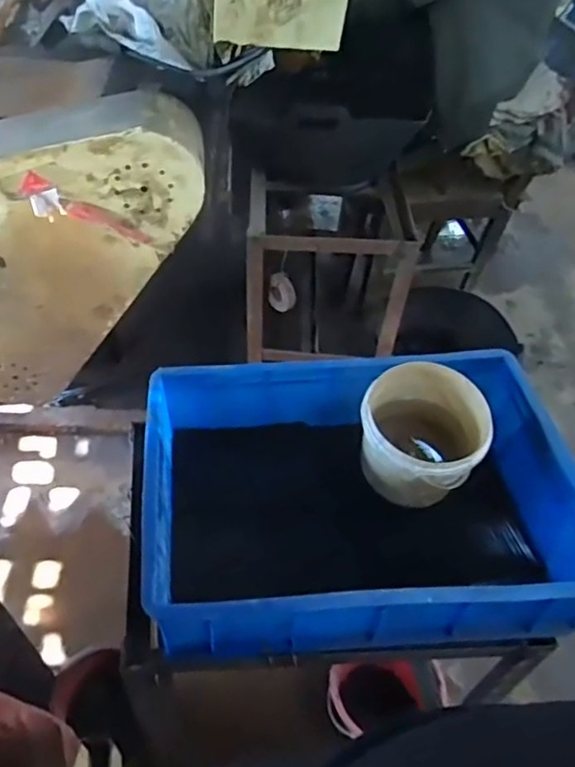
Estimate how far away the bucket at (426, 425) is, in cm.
79.4
